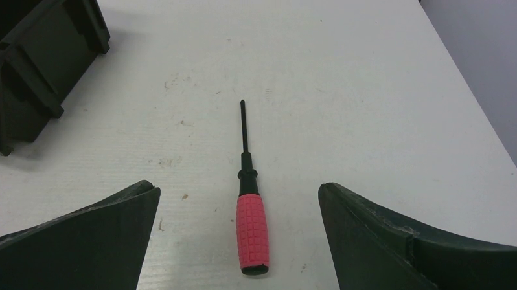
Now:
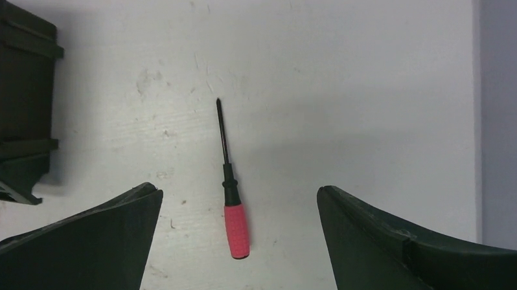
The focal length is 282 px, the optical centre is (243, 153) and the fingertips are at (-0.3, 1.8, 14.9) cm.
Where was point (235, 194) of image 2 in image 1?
[253, 186]
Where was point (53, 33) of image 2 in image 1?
[106, 35]
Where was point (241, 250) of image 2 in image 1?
[259, 259]
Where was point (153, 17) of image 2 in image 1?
[194, 43]
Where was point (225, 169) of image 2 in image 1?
[243, 158]
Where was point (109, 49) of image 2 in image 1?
[147, 56]
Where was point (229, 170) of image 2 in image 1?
[247, 159]
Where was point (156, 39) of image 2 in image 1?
[193, 55]
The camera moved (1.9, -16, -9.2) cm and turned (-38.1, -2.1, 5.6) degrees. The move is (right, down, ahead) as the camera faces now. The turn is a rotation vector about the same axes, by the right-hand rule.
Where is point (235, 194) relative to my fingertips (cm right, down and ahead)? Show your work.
In image 1: (253, 186)
Lens distortion: small
With the camera's turn undone = (253, 186) rotated by (38.1, 2.1, -5.6) degrees = (259, -21)
Disparity in y = -21 − 194 = -215 px
Pixels from centre = -21 − 153 = -174 px
Depth = (focal length × move down − pixels from centre × move ahead) ÷ disparity = (282 × (-16) − (-174) × (-9.2)) ÷ (-215) = (-4512 − 1600.8) ÷ (-215) = -6112.8 ÷ (-215) = 28.4 cm
Right of the camera = (x − centre x) × depth ÷ focal length = (235 − 243) × 28.4 ÷ 282 = -0.8 cm
Down from the camera = (y − centre y) × depth ÷ focal length = (194 − 153) × 28.4 ÷ 282 = 4.1 cm
From the fingertips = (right, down, depth) − fingertips = (-0.8, 4.1, 28.4) − (-0.3, 1.8, 14.9) = (-0.5, 2.3, 13.5) cm
If I closed now, would that point be between the fingertips? no
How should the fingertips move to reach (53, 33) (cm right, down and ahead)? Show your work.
In image 1: (106, 35)
Lens distortion: small
With the camera's turn undone = (106, 35) rotated by (38.1, 2.1, -5.6) degrees = (-20, -303)
Disparity in y = -303 − 33 = -336 px
Pixels from centre = -303 − 153 = -456 px
Depth = (focal length × move down − pixels from centre × move ahead) ÷ disparity = (282 × (-16) − (-456) × (-9.2)) ÷ (-336) = (-4512 − 4195.2) ÷ (-336) = -8707.2 ÷ (-336) = 25.9 cm
Right of the camera ≈ -17.7 cm
Down from the camera ≈ -11.2 cm
From the fingertips = (right, down, depth) − fingertips = (-17.7, -11.2, 25.9) − (-0.3, 1.8, 14.9) = (-17.4, -13.0, 11.0) cm
If I closed now, would that point be between the fingertips? no
